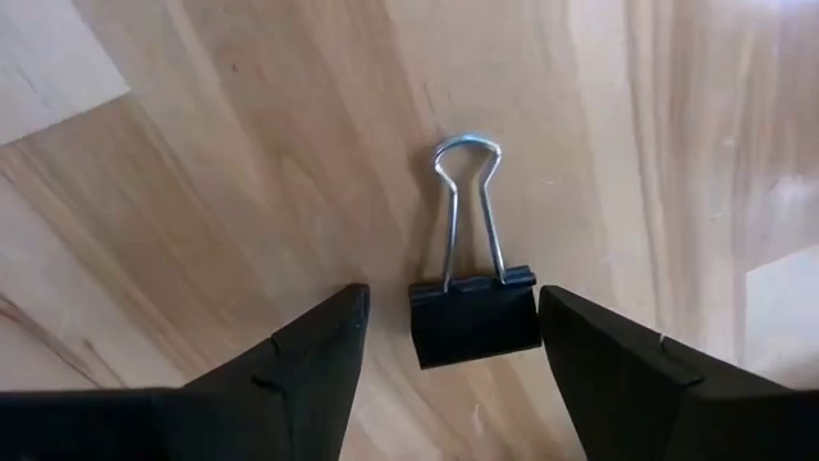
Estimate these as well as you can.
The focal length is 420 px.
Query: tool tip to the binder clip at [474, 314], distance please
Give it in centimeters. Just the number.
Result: 0.6
